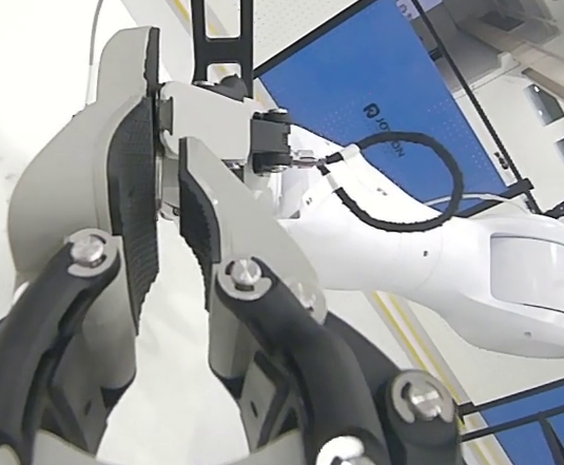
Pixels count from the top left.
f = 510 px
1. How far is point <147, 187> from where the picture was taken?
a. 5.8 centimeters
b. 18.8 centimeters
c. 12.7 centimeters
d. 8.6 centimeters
c
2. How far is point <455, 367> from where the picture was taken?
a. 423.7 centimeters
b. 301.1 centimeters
a
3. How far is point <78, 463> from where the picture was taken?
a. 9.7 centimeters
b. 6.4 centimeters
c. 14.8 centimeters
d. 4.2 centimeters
b
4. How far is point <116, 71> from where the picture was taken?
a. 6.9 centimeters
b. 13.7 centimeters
b
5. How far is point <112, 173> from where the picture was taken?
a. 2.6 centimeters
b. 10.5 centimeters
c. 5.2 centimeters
b
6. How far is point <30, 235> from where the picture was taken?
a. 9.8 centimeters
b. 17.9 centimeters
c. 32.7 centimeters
a
